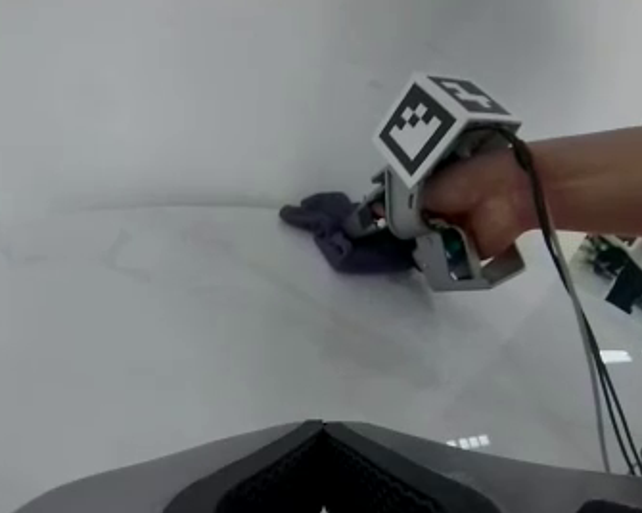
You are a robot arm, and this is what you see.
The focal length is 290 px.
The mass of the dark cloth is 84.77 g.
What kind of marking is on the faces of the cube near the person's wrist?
The cube has blocky black-and-white square marker patterns on its faces.
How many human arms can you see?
There is one human arm in view.
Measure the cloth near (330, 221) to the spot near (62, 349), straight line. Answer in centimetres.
27.2
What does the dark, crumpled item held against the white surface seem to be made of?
Soft fabric
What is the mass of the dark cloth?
84.77 g
